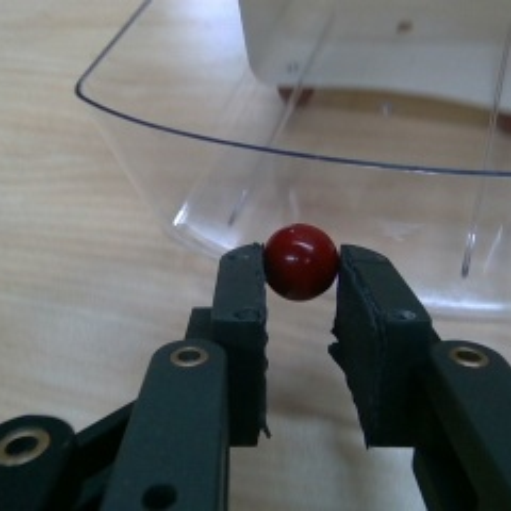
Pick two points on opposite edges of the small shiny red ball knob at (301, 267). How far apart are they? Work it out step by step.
Real size: about 1.8 cm
Edge pixels: (301, 224), (301, 301)
Apparent size = 301 - 224 = 77 px
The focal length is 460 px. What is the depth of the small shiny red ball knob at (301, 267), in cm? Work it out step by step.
Depth = focal length * real size / apparent size = 460 * 1.8 / 77 = 10.8 cm
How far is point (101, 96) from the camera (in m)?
0.249
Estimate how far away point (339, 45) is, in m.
0.252
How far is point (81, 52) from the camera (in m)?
0.290
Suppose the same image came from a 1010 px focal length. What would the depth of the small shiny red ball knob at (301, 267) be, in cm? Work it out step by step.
Depth = focal length * real size / apparent size = 1010 * 1.8 / 77 = 23.6 cm
